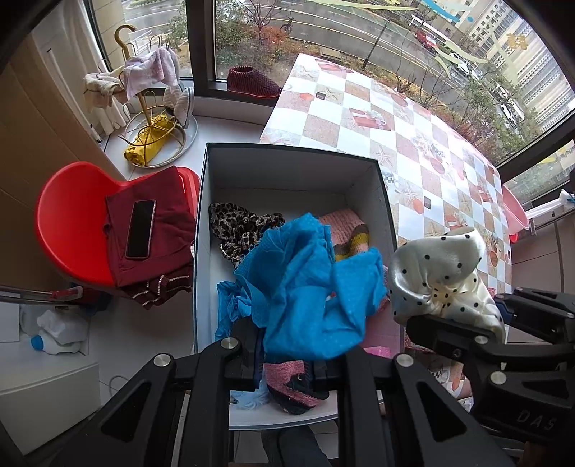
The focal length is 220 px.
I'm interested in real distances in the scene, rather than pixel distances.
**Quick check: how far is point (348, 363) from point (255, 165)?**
around 236 mm

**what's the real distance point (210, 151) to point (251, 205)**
around 104 mm

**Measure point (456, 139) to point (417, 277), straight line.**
around 666 mm

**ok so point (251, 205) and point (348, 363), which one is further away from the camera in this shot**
point (251, 205)

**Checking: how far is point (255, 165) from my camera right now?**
around 251 mm

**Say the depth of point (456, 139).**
around 448 mm

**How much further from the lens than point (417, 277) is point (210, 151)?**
around 119 mm

